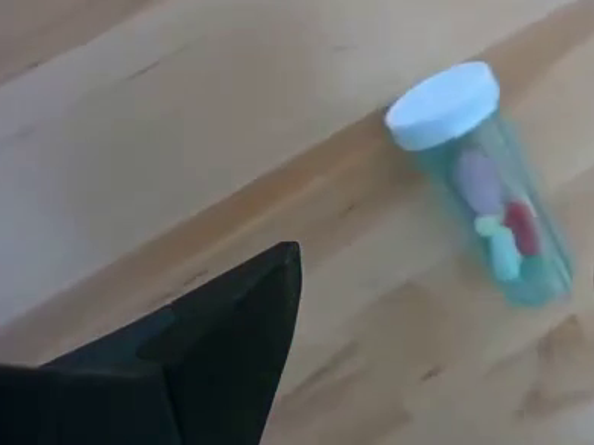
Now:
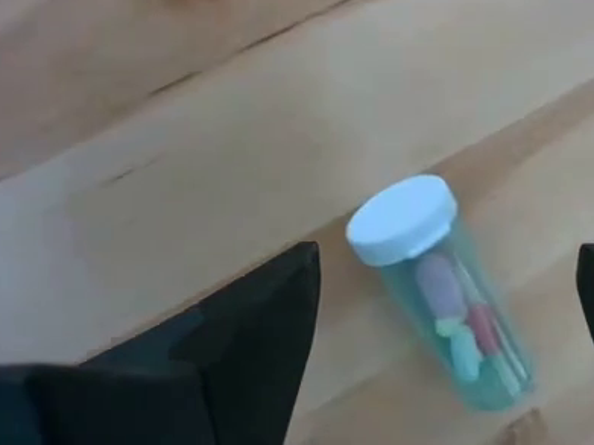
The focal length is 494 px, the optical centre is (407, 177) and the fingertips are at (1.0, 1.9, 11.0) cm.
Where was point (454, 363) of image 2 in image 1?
[495, 264]
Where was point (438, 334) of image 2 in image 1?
[478, 233]
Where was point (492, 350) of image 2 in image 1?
[532, 251]
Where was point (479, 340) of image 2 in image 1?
[518, 241]
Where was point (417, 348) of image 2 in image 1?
[459, 243]
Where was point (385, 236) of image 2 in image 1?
[425, 120]
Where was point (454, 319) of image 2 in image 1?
[493, 219]
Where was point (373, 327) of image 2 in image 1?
[415, 219]
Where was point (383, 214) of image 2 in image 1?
[424, 101]
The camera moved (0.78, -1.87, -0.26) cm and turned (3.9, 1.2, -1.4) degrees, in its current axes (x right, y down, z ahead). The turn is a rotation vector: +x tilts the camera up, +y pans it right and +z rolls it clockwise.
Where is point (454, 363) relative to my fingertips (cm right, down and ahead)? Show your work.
In image 1: (495, 264)
Lens distortion: small
With the camera's turn undone = (495, 264) rotated by (-3.9, -1.2, 1.4) degrees = (483, 301)
Disparity in y = 301 - 363 = -62 px
Pixels from centre = 301 - 177 = 124 px
Depth = (focal length · move down - pixels from centre · move ahead) / disparity = (494 · (-1.87) - 124 · (-0.26)) / (-62) = (-923.78 - (-32.24)) / (-62) = -891.54 / (-62) = 14.4 cm
Right of the camera = (x - centre x) · depth / focal length = (454 - 407) · 14.4 / 494 = 1.4 cm
Down from the camera = (y - centre y) · depth / focal length = (363 - 177) · 14.4 / 494 = 5.4 cm
Offset = (right, down, depth) - fingertips = (1.4, 5.4, 14.4) - (1.0, 1.9, 11.0) = (0.4, 3.5, 3.4) cm
Between the fingers? no
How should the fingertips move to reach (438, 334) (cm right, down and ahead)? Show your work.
In image 1: (478, 233)
Lens distortion: small
With the camera's turn undone = (478, 233) rotated by (-3.9, -1.2, 1.4) degrees = (466, 269)
Disparity in y = 269 - 334 = -65 px
Pixels from centre = 269 - 177 = 92 px
Depth = (focal length · move down - pixels from centre · move ahead) / disparity = (494 · (-1.87) - 92 · (-0.26)) / (-65) = (-923.78 - (-23.92)) / (-65) = -899.86 / (-65) = 13.8 cm
Right of the camera = (x - centre x) · depth / focal length = (438 - 407) · 13.8 / 494 = 0.9 cm
Down from the camera = (y - centre y) · depth / focal length = (334 - 177) · 13.8 / 494 = 4.4 cm
Offset = (right, down, depth) - fingertips = (0.9, 4.4, 13.8) - (1.0, 1.9, 11.0) = (-0.1, 2.5, 2.8) cm
Between the fingers? no
